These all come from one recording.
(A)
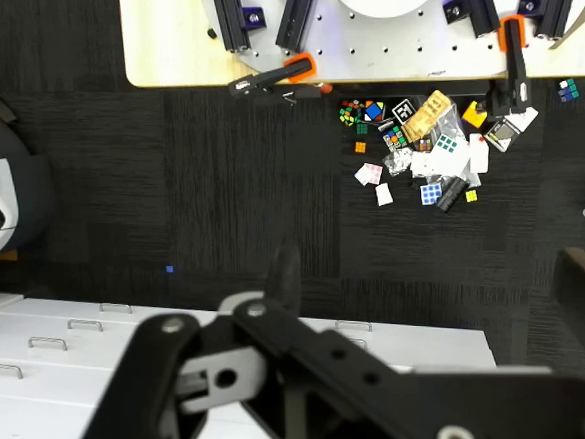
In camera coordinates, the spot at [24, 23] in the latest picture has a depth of 5.7ft.
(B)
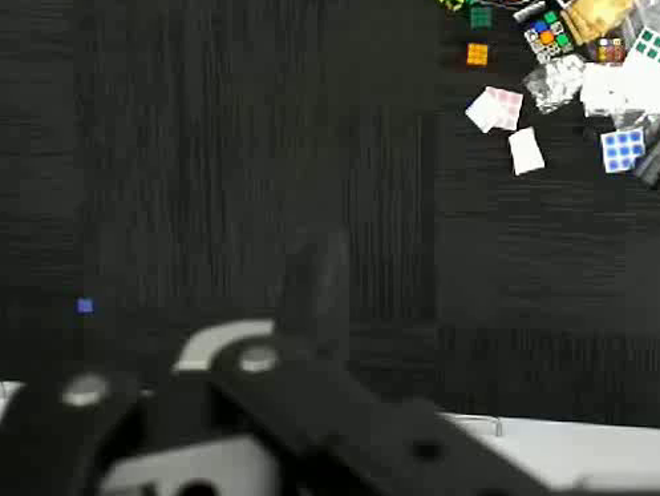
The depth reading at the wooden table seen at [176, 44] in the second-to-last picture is 1.9ft.
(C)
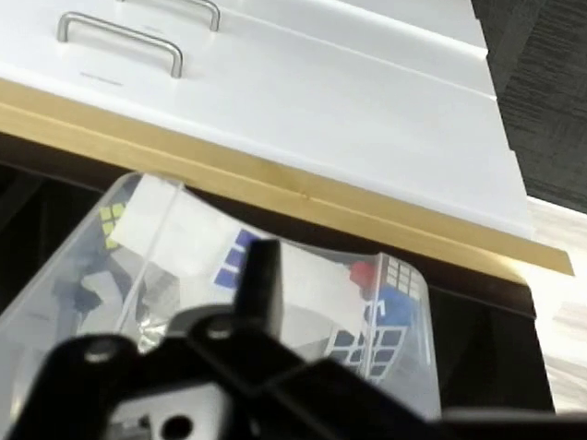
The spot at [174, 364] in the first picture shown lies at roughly 0.3ft from the camera.
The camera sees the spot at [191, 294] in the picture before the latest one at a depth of 5.7ft.
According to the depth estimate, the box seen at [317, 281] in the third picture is 1.5ft from the camera.
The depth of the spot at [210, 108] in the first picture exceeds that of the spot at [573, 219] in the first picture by 0.8ft.
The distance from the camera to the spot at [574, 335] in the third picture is 5.5ft.
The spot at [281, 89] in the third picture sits 2.2ft from the camera.
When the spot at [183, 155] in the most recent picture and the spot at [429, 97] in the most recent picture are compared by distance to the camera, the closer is the spot at [183, 155] in the most recent picture.
